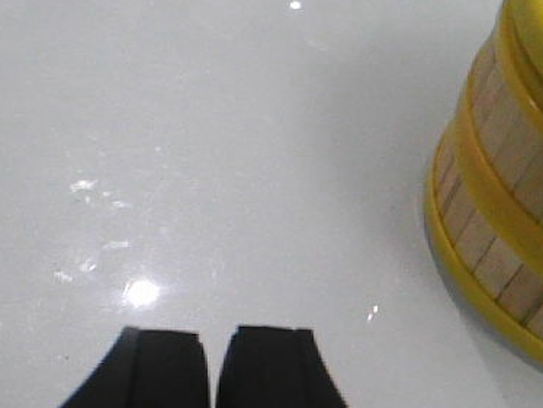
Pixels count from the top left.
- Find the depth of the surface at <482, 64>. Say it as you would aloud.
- thirty-six centimetres
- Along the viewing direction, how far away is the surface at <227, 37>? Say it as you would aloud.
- fifty centimetres
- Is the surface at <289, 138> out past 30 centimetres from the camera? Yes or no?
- yes
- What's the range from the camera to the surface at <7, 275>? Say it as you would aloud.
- thirty-six centimetres
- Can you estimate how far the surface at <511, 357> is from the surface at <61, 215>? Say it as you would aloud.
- twenty-five centimetres
